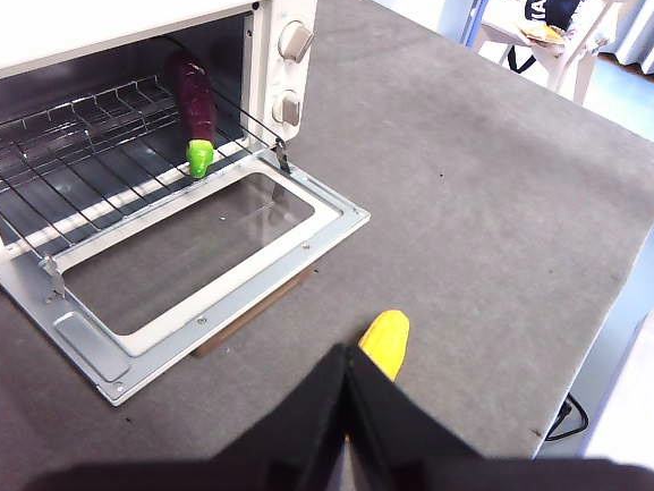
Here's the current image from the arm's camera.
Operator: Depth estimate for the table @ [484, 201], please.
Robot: Roughly 648 mm
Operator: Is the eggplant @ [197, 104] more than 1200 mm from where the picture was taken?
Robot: No
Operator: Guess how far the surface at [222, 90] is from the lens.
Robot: Roughly 562 mm
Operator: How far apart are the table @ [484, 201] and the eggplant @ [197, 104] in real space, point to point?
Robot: Roughly 364 mm
